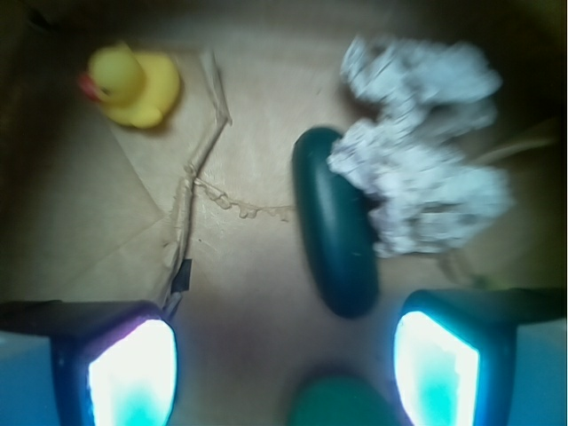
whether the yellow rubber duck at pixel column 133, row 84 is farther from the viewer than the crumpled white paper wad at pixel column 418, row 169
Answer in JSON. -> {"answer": true}
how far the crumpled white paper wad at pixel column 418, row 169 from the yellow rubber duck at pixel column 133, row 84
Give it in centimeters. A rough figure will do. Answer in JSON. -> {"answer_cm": 10}
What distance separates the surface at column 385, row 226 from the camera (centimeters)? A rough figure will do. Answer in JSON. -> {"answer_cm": 9}
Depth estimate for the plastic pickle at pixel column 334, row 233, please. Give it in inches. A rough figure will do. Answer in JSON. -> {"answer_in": 4}
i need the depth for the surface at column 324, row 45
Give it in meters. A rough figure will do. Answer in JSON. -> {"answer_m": 0.12}
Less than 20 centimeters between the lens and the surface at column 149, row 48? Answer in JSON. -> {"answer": true}
